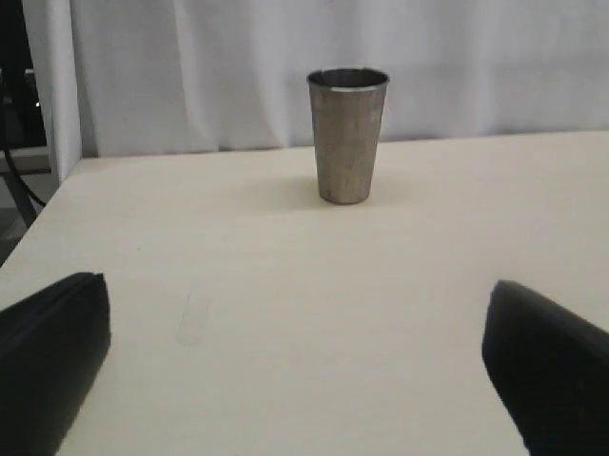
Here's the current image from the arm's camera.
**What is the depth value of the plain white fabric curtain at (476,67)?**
0.670 m.

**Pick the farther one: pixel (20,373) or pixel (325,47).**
Pixel (325,47).

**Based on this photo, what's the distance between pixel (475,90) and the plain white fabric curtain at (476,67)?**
0.033 m.

